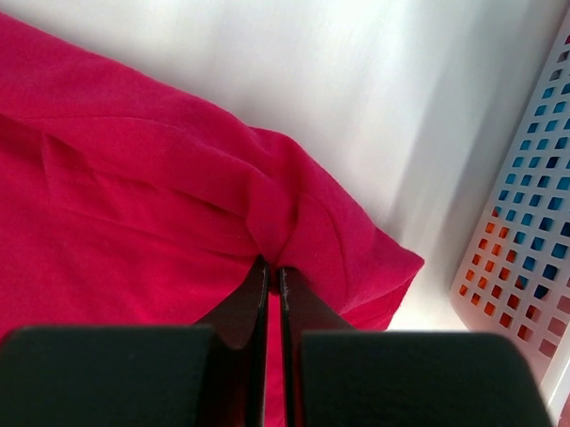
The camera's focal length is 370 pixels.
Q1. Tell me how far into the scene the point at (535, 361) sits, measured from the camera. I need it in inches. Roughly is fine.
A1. Maybe 6 inches.

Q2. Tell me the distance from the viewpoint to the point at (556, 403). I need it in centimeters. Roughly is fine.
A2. 14 centimeters or so.

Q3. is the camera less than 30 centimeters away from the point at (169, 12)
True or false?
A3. True.

